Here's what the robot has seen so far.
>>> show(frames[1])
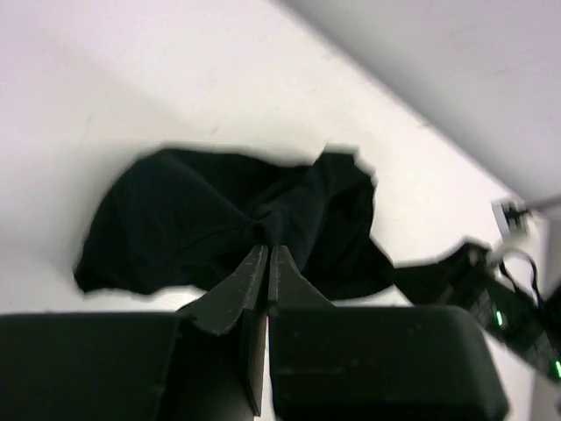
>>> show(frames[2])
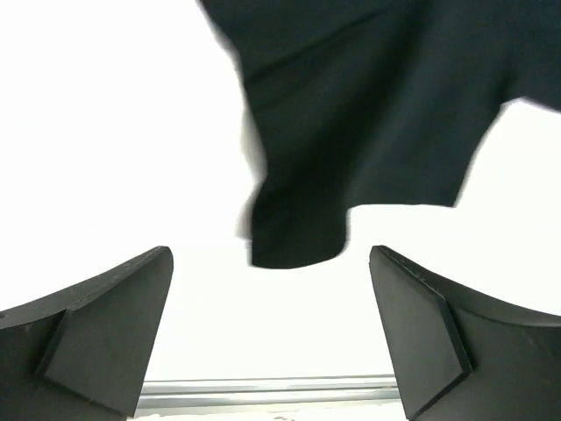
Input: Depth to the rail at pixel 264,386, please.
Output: 25.3 centimeters
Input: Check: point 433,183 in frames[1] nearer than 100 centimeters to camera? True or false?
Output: true
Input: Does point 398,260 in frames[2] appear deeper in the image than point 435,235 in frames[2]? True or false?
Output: false
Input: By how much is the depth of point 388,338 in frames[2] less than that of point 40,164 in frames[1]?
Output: 22.5 centimeters
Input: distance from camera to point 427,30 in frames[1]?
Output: 52.2 centimeters
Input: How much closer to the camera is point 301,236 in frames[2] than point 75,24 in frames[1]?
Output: 17.4 centimeters
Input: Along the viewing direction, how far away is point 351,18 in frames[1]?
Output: 54.7 centimeters
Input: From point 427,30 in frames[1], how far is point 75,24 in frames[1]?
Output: 48.2 centimeters
